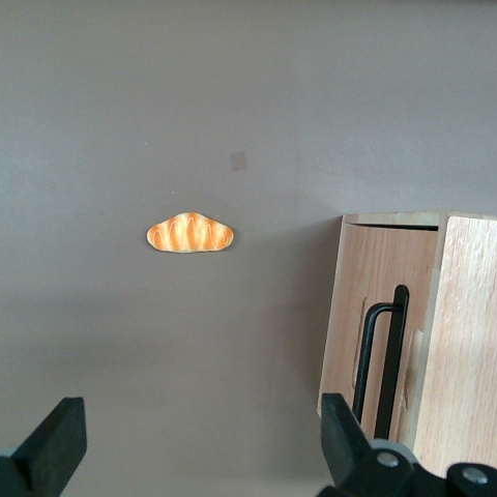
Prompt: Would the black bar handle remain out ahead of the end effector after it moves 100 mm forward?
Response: yes

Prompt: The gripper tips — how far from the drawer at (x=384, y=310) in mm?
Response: Approximately 292 mm.

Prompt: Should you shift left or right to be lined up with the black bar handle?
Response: Right for the black bar handle.

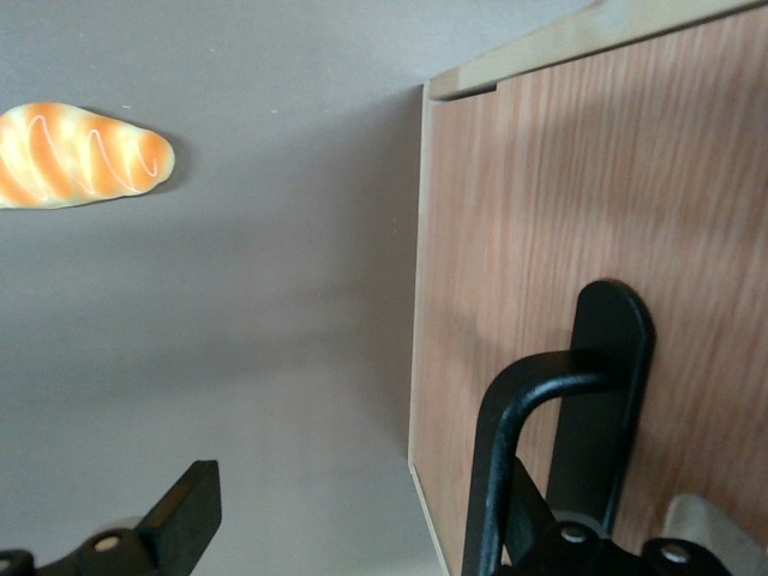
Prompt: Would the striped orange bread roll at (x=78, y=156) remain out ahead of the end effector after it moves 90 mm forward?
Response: yes

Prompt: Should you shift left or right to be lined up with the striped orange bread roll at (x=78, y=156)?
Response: Left for the striped orange bread roll at (x=78, y=156).

